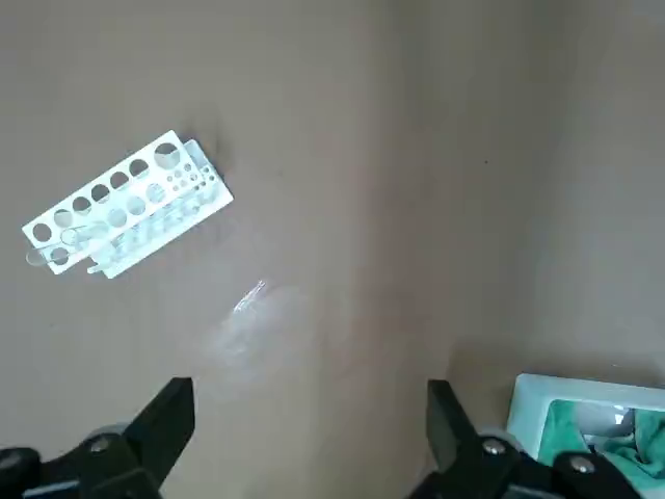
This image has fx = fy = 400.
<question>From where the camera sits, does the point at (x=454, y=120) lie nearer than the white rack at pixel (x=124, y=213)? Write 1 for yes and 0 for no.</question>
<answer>0</answer>
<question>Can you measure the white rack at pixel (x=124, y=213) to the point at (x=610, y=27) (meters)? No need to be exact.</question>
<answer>approximately 0.69 meters</answer>
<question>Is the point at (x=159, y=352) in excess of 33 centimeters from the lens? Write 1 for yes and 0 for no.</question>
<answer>1</answer>
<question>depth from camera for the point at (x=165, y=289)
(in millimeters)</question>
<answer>approximately 596 millimeters</answer>
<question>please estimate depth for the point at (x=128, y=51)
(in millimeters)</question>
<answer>approximately 540 millimeters</answer>
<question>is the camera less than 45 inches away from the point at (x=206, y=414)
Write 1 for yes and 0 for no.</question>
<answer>1</answer>
